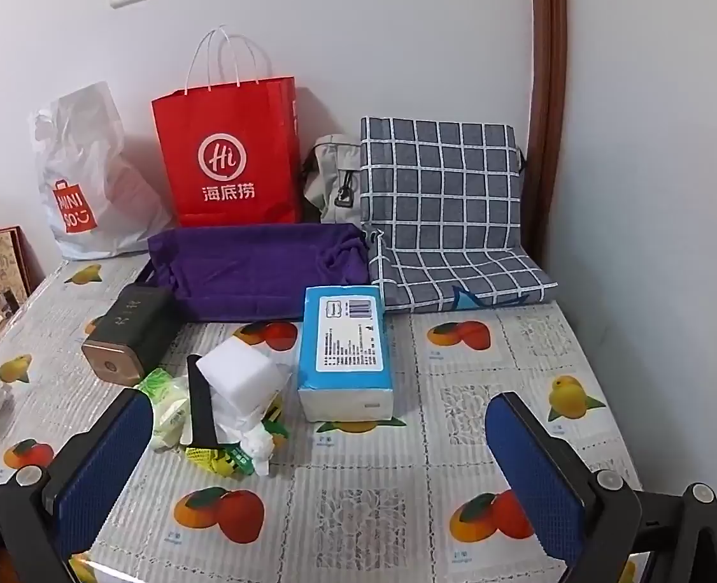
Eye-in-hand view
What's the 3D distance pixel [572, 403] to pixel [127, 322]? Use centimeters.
52.9 cm
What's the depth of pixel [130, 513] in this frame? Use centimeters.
28.0 cm
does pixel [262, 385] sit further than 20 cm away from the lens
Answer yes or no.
yes
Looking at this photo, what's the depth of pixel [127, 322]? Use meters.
0.407 m
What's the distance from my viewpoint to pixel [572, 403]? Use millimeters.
392 mm
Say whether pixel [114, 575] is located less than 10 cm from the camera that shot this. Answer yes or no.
no
